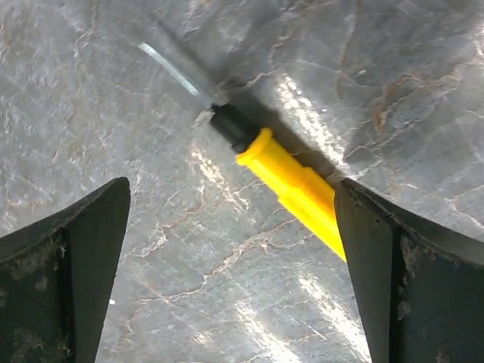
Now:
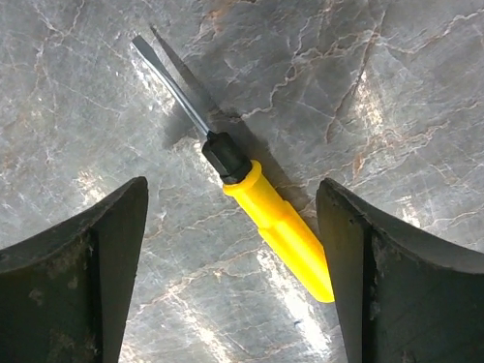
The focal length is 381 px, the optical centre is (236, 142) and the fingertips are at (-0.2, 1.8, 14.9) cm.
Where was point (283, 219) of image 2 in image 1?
[297, 187]
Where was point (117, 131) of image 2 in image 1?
[147, 113]
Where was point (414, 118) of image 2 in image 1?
[433, 58]
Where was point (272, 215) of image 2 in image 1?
[288, 184]
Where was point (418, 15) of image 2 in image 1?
out of view
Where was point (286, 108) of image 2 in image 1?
[288, 69]
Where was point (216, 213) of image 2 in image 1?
[247, 184]
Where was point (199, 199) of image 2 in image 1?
[230, 171]
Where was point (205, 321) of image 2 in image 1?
[264, 293]
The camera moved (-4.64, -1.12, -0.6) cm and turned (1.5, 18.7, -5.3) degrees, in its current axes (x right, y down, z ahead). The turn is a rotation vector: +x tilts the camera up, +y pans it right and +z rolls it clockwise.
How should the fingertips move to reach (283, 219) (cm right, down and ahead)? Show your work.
Same point in image 1: (297, 187)
Lens distortion: small
Corrected for the turn = (297, 187) rotated by (-1.5, -18.7, 5.3) degrees = (167, 197)
Disparity in x = 167 - 283 = -116 px
Pixels from centre = 167 - 236 = -69 px
Depth = (focal length * move right - pixels from centre * move ahead) / disparity = (381 * (-4.64) - (-69) * (-0.6)) / (-116) = (-1767.84 - 41.4) / (-116) = -1809.24 / (-116) = 15.6 cm
Right of the camera = (x - centre x) * depth / focal length = (283 - 236) * 15.6 / 381 = 1.9 cm
Down from the camera = (y - centre y) * depth / focal length = (219 - 142) * 15.6 / 381 = 3.2 cm
Offset = (right, down, depth) - fingertips = (1.9, 3.2, 15.6) - (-0.2, 1.8, 14.9) = (2.1, 1.4, 0.7) cm
Between the fingers? maybe
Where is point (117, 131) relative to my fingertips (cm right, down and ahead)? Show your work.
Same point in image 1: (147, 113)
Lens distortion: small
Corrected for the turn = (147, 113) rotated by (-1.5, -18.7, 5.3) degrees = (3, 104)
Disparity in x = 3 - 117 = -114 px
Pixels from centre = 3 - 236 = -233 px
Depth = (focal length * move right - pixels from centre * move ahead) / disparity = (381 * (-4.64) - (-233) * (-0.6)) / (-114) = (-1767.84 - 139.8) / (-114) = -1907.64 / (-114) = 16.7 cm
Right of the camera = (x - centre x) * depth / focal length = (117 - 236) * 16.7 / 381 = -5.2 cm
Down from the camera = (y - centre y) * depth / focal length = (131 - 142) * 16.7 / 381 = -0.5 cm
Offset = (right, down, depth) - fingertips = (-5.2, -0.5, 16.7) - (-0.2, 1.8, 14.9) = (-5.0, -2.3, 1.8) cm
Between the fingers? no
